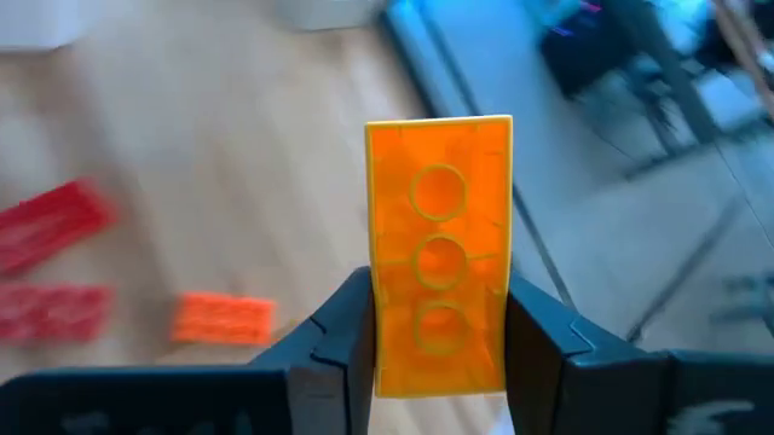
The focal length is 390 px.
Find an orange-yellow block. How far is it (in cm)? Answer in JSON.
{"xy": [438, 230], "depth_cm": 8.7}
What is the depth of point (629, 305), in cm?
220.4
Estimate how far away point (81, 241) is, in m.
0.262
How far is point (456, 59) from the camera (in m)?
2.070
